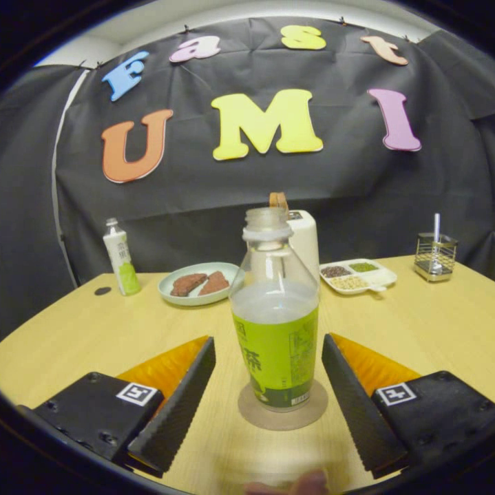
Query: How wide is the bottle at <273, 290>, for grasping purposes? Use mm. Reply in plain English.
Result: Width-wise, the bottle at <273, 290> comes in at 54 millimetres.
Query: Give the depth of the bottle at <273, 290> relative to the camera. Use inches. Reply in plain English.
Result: The depth of the bottle at <273, 290> is 5.0 inches.
